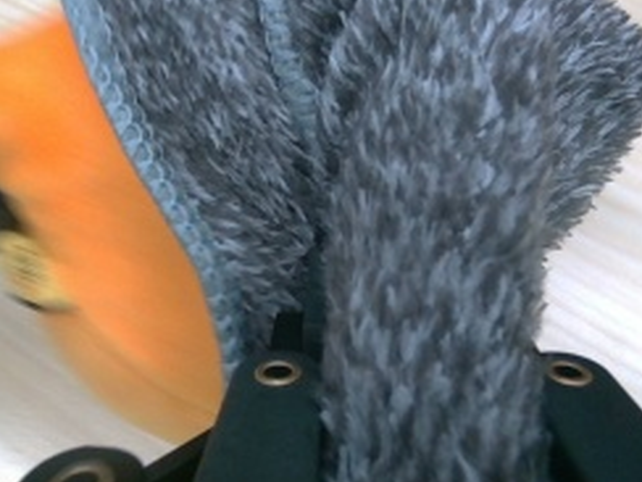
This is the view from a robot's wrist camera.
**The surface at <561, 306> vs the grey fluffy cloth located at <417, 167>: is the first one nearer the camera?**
no

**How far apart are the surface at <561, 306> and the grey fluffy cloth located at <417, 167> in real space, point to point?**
0.144 m

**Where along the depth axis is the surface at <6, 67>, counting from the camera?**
0.106 m

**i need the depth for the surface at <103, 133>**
0.102 m

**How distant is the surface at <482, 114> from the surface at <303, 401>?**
0.044 m

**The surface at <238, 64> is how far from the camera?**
0.098 m

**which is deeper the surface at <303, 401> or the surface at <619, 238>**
the surface at <619, 238>

